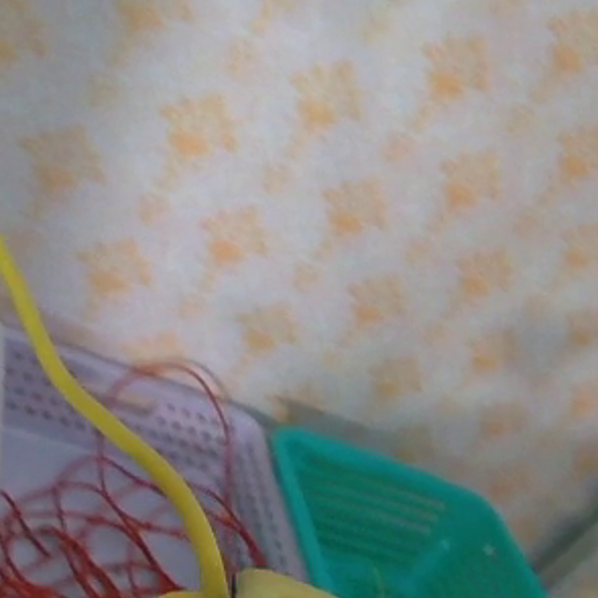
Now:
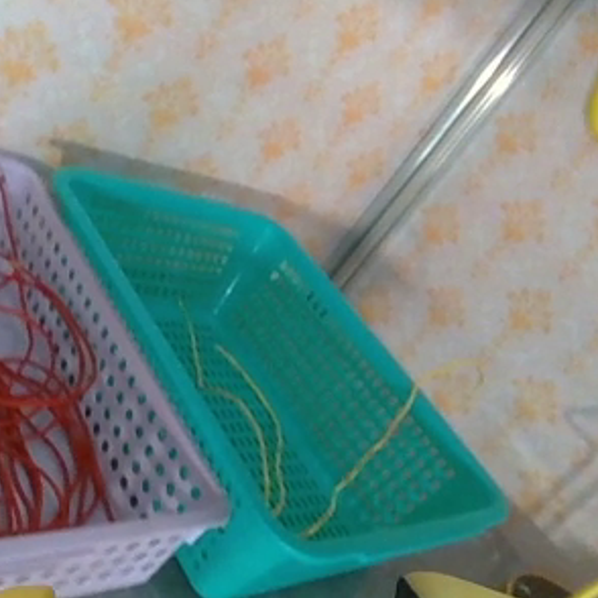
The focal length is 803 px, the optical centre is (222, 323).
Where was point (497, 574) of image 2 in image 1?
out of view
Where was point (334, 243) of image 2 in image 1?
[551, 527]
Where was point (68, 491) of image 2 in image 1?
out of view
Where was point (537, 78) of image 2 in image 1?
out of view
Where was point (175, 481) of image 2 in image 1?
out of view
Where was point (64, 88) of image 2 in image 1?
[298, 357]
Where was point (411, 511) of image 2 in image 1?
out of view
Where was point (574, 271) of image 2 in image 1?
out of view
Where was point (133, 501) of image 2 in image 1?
out of view
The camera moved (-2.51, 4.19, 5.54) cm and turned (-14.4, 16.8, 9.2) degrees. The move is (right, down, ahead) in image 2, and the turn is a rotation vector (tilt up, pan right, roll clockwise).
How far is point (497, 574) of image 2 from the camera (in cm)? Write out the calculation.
Same point in image 1: out of view, so can't triangulate
Depth by eye: about 70.8 cm
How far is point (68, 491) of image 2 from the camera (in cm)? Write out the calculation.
Same point in image 1: out of view, so can't triangulate
Depth by eye: about 49.3 cm
